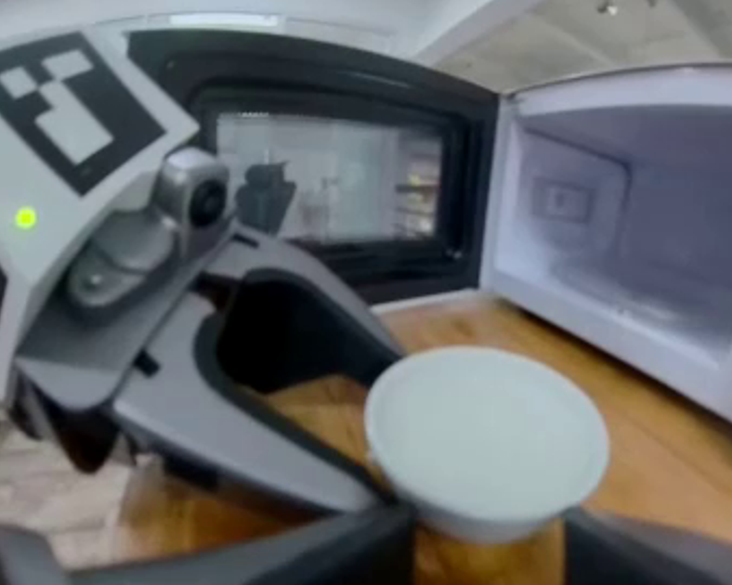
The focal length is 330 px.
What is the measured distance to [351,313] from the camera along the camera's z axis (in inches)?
6.47

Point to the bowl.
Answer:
(488, 436)

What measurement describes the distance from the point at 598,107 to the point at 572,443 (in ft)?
0.914

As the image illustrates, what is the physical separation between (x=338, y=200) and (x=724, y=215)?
1.601 feet

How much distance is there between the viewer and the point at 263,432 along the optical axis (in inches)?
3.60

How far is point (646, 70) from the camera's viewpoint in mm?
169

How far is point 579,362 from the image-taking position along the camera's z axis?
0.236 metres

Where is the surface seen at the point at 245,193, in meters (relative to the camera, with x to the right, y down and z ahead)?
(-0.100, -0.080, 0.279)

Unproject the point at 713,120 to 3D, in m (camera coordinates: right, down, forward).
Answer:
(0.224, -0.141, 0.136)

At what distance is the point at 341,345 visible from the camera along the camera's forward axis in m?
0.167

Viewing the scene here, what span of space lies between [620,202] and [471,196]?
0.280m

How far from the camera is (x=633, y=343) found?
19.7 centimetres

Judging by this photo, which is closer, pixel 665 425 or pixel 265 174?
pixel 665 425

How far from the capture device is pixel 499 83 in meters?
3.948

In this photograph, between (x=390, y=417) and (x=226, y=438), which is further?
(x=390, y=417)

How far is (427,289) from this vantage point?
375 millimetres

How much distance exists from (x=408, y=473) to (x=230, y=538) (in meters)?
0.100

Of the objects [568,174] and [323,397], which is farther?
[568,174]
